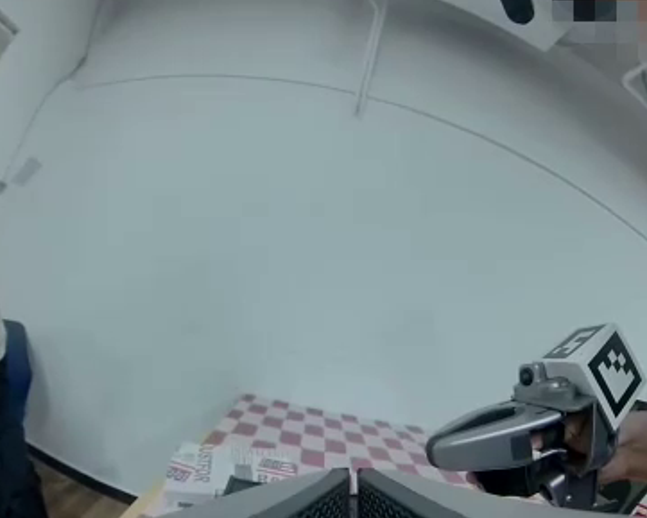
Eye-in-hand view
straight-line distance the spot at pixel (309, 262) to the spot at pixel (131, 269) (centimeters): 76.4
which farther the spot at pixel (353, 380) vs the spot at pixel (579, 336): spot at pixel (353, 380)
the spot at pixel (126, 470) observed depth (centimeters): 90.2
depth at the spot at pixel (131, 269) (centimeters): 106.8
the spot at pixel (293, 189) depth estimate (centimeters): 112.4
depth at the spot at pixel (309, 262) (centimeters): 107.0
